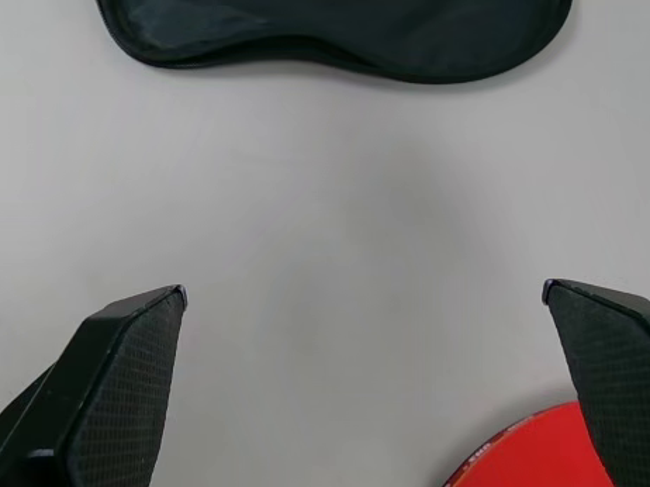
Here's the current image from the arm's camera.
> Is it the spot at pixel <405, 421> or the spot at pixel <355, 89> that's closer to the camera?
the spot at pixel <405, 421>
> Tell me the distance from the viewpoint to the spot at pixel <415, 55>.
about 297 millimeters
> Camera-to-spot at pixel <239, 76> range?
about 275 millimeters
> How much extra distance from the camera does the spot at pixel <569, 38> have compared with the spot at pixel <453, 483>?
about 124 millimeters
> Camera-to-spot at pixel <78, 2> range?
about 273 millimeters
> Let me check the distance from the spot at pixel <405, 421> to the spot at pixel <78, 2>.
about 255 millimeters
